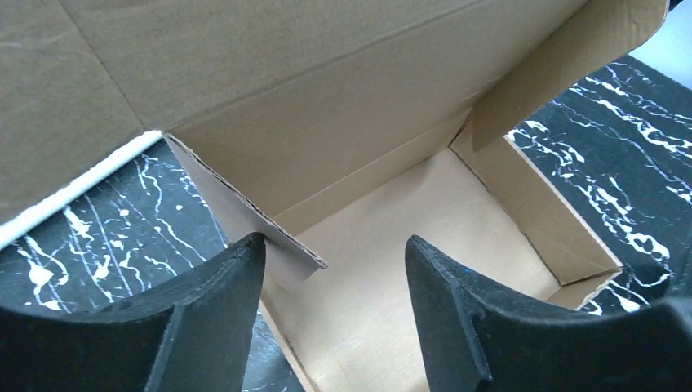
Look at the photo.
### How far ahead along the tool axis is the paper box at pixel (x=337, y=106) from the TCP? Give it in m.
Estimated 0.048 m.

